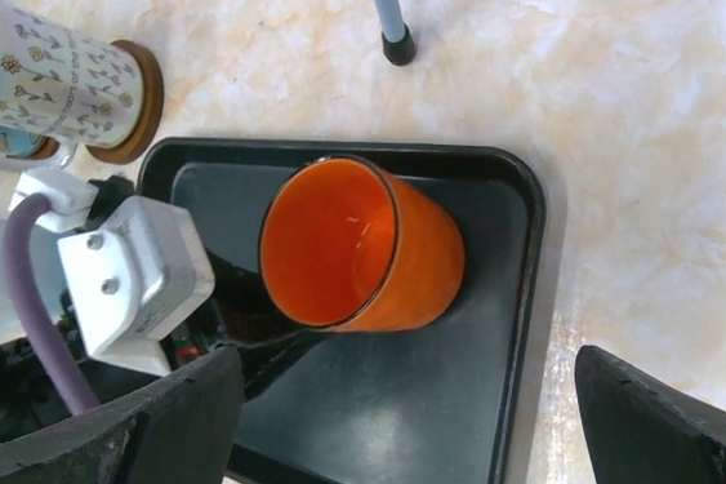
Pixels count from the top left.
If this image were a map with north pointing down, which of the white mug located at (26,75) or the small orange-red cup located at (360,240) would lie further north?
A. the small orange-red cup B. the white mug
A
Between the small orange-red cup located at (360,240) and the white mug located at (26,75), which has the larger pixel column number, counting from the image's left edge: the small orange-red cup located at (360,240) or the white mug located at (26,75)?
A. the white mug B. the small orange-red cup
B
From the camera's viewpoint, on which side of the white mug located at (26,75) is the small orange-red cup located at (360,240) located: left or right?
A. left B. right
B
